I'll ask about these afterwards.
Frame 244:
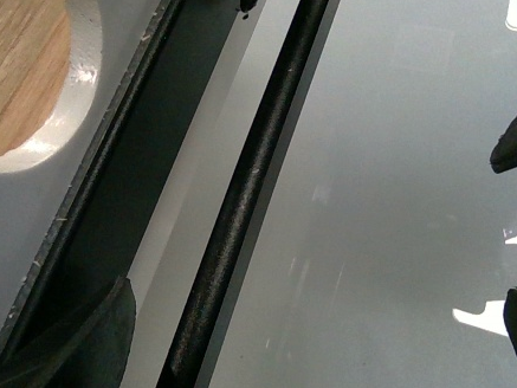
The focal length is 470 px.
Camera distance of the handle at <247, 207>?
~10cm.
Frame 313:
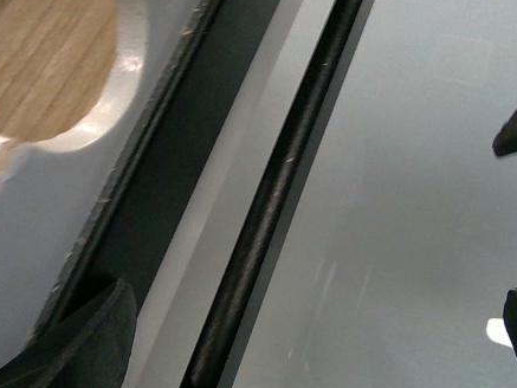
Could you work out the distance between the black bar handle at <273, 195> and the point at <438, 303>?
~18cm.
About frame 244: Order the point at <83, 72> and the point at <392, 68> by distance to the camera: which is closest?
The point at <83, 72>.
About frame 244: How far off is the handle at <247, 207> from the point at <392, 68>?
~24cm.
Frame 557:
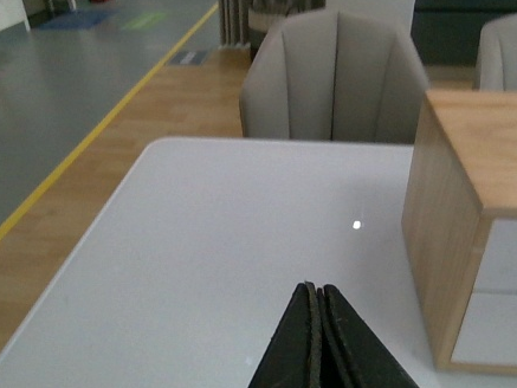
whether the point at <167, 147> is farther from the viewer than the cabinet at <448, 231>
Yes.
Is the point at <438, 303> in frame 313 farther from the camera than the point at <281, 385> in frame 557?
Yes.
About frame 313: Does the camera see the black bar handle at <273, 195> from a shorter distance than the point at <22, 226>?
No.
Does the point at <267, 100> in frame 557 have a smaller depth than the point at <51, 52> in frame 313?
No.
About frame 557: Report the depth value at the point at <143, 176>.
~88cm.
